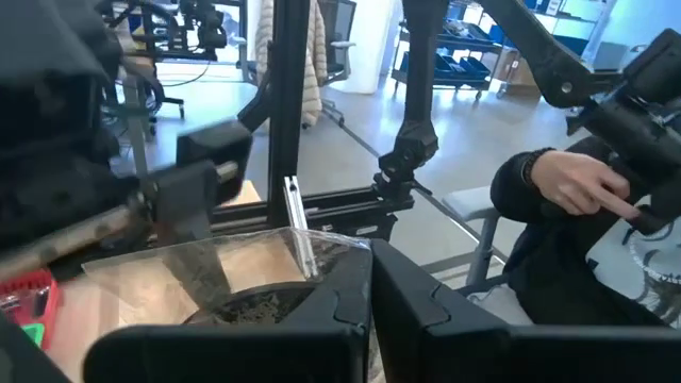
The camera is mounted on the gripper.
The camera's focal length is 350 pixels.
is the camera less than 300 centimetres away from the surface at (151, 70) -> yes
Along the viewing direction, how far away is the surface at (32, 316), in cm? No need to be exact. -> It's roughly 38 centimetres from the lens.
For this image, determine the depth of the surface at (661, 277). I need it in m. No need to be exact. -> Close to 0.60 metres.
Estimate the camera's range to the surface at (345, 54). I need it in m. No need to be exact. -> Close to 3.56 metres.
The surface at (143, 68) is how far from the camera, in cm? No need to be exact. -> Approximately 149 centimetres.
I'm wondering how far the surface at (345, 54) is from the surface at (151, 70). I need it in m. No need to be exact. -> About 2.39 metres apart.
